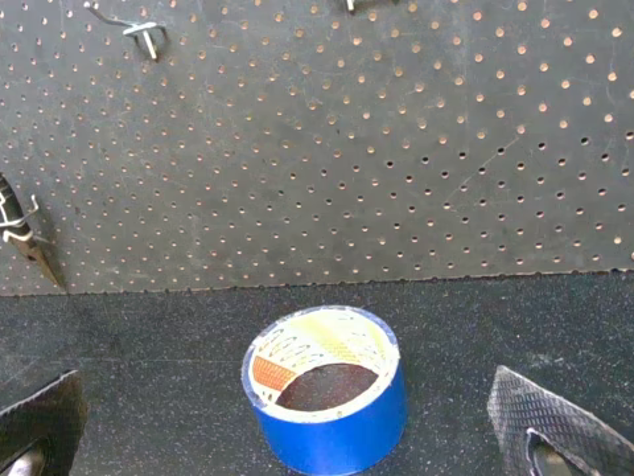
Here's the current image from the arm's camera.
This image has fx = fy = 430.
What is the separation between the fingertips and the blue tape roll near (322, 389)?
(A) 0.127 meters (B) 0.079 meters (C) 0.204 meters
C
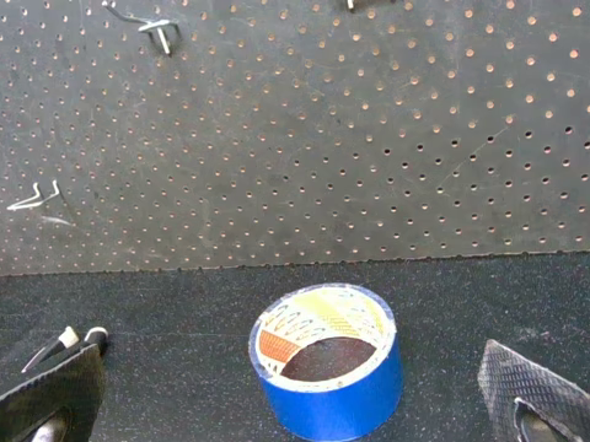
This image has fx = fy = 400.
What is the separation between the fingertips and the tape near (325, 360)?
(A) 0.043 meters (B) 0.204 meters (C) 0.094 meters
B
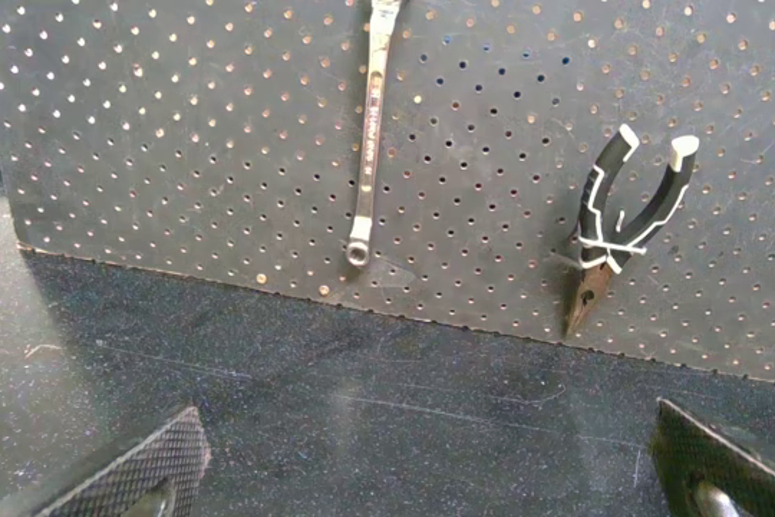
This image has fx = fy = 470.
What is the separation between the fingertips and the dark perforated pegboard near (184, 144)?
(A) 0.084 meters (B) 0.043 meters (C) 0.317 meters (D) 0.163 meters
C
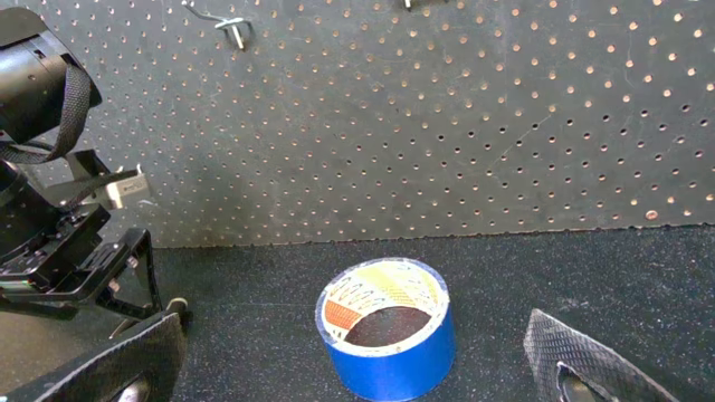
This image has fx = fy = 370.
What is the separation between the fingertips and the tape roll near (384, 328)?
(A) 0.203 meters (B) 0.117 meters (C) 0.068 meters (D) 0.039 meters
A
